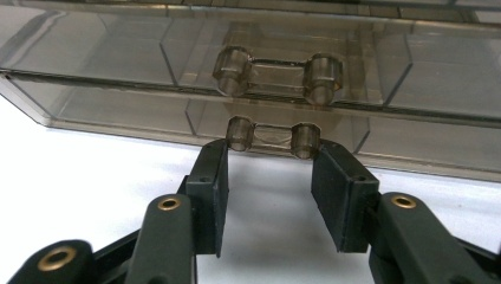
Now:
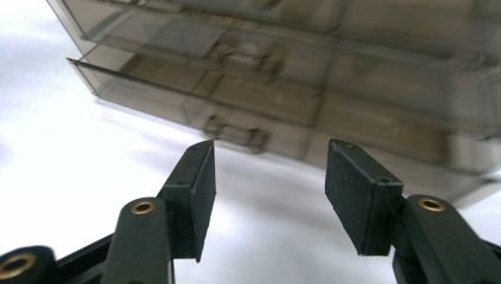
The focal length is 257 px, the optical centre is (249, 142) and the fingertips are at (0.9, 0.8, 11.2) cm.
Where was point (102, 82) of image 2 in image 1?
[55, 97]
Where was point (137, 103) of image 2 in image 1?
[112, 118]
